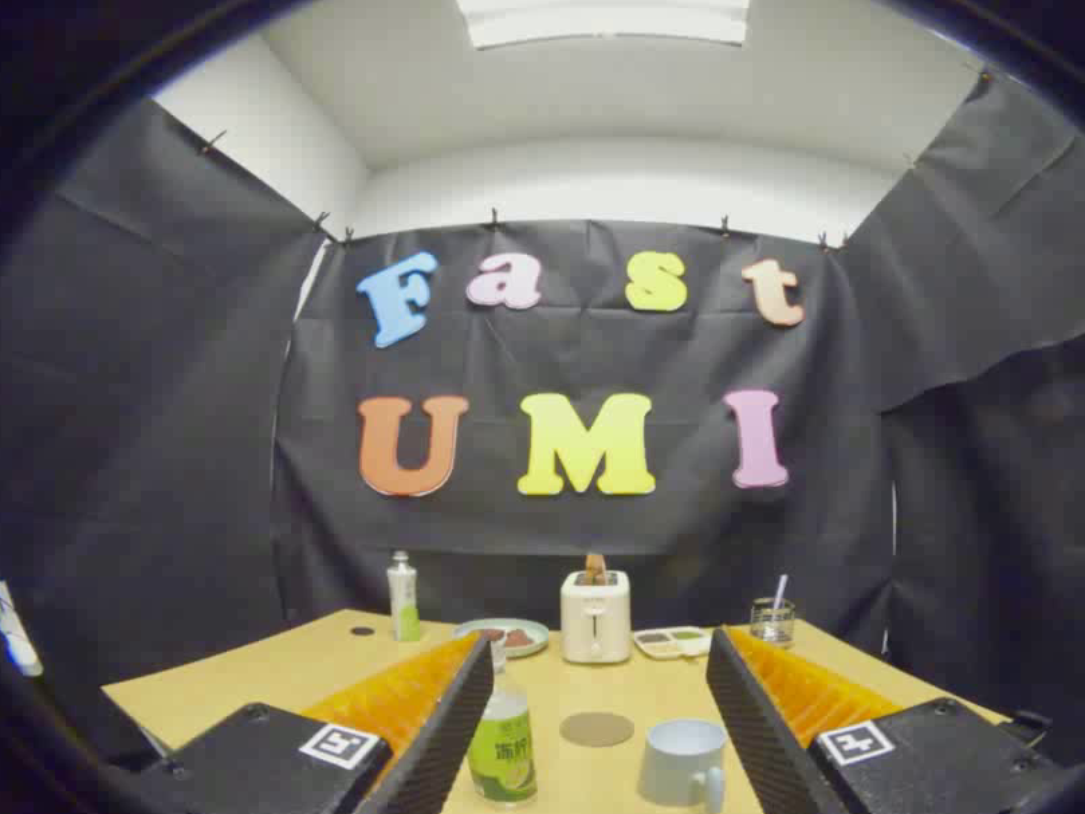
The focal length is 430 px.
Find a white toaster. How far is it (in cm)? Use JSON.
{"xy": [594, 616], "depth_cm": 69.8}
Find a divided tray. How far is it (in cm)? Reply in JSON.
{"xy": [672, 640], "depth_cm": 78.8}
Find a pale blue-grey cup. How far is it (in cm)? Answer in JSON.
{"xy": [684, 762], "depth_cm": 28.0}
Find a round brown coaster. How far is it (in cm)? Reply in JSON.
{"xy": [596, 728], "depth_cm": 44.7}
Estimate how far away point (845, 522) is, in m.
1.054
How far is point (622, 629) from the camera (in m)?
0.704
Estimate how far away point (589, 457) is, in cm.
106.2
